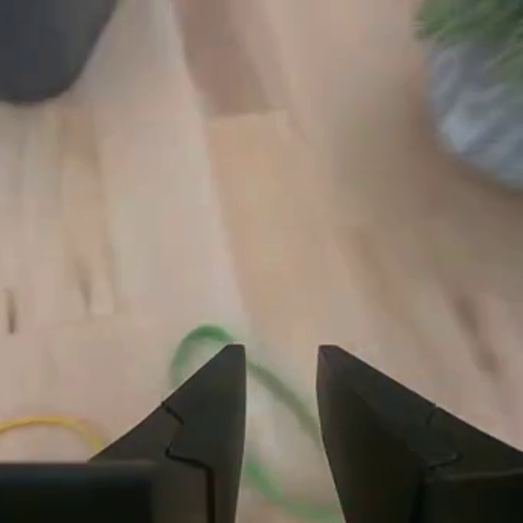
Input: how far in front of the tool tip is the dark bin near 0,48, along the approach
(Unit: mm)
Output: 144
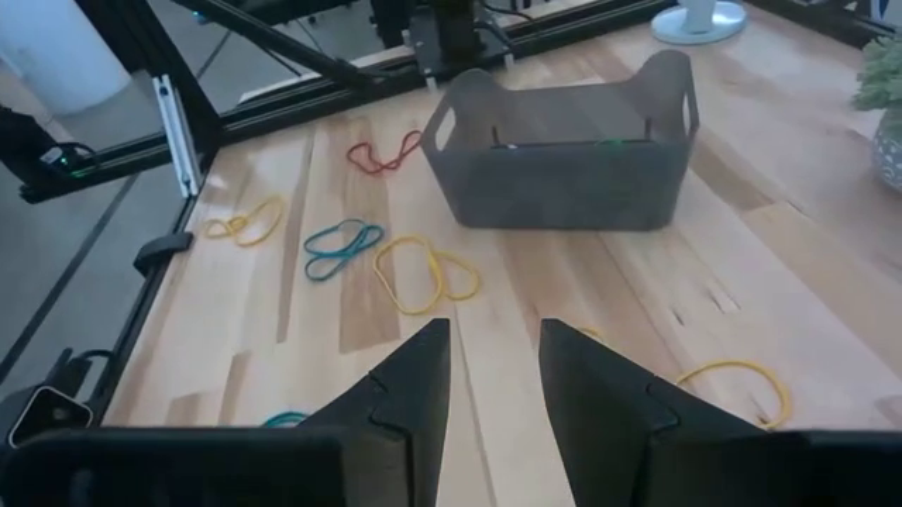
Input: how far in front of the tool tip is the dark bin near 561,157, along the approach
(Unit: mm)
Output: 213
